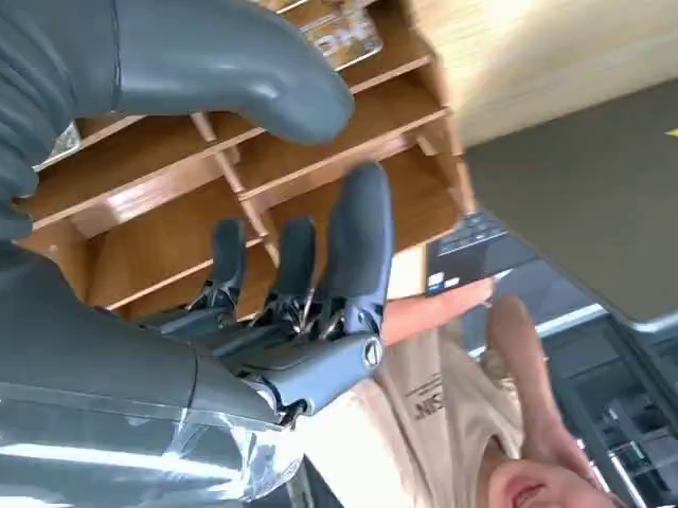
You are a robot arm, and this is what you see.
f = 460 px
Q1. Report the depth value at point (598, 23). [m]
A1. 0.358

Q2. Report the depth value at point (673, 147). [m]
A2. 0.312

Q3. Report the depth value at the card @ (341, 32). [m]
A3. 0.184

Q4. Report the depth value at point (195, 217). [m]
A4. 0.251

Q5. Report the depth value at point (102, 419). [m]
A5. 0.069

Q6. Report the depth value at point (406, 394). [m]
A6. 0.644

